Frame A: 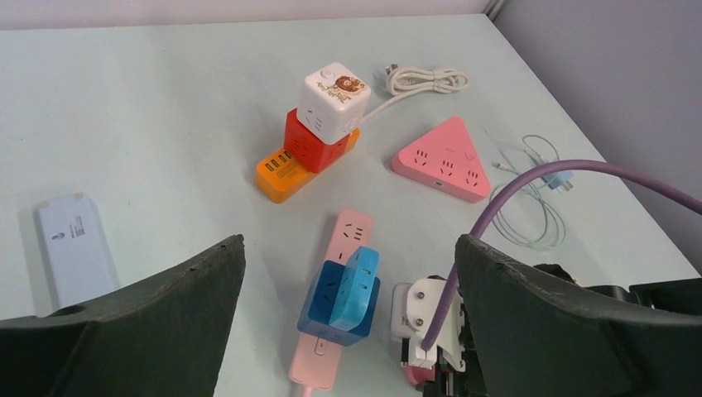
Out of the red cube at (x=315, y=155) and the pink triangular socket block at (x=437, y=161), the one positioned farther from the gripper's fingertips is the pink triangular socket block.
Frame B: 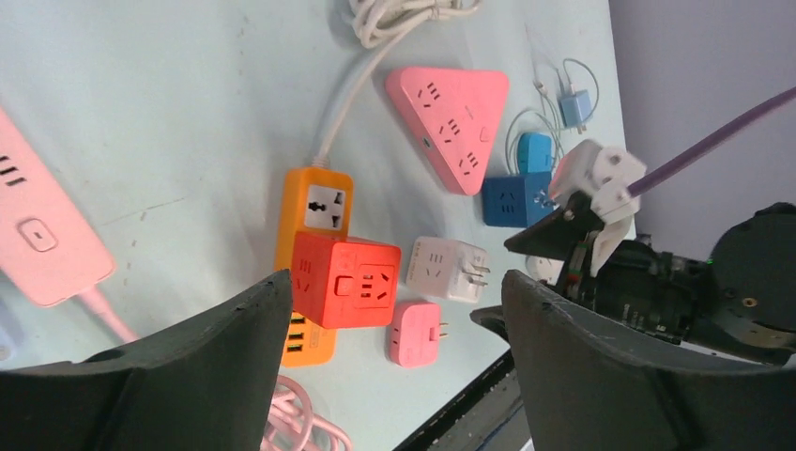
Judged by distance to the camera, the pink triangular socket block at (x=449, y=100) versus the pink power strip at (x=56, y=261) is farther.
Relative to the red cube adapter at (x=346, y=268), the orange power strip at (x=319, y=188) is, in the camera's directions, 2.9 centimetres to the left, 5.8 centimetres up and 5.1 centimetres forward.
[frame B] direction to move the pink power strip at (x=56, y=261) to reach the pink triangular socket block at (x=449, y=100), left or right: right
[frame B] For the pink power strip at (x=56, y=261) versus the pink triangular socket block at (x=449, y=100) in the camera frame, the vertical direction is down.
